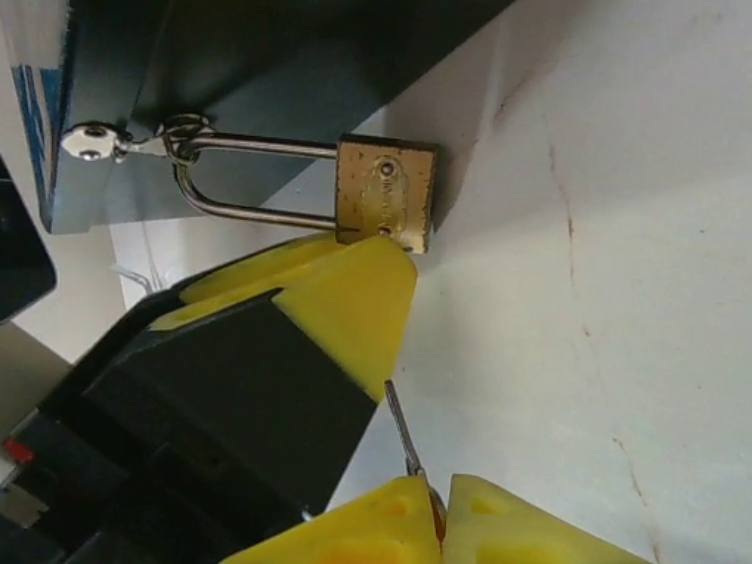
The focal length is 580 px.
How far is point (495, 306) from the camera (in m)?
0.150
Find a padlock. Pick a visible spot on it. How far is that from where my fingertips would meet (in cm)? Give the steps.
Where the fingertips would meet: at (441, 508), depth ≈ 9.4 cm
Padlock: at (384, 176), depth ≈ 15.0 cm
Ahead = object depth - fingertip depth = 15.0 - 9.4 = 5.6 cm
Right of the fingertips ≈ -1.4 cm
Down from the fingertips ≈ -6.6 cm
Total distance = sqrt(ahead^2 + right^2 + down^2) = sqrt(5.6^2 + (-1.4)^2 + (-6.6)^2) = 8.8 cm
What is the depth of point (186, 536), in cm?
13.0
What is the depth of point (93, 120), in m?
0.134
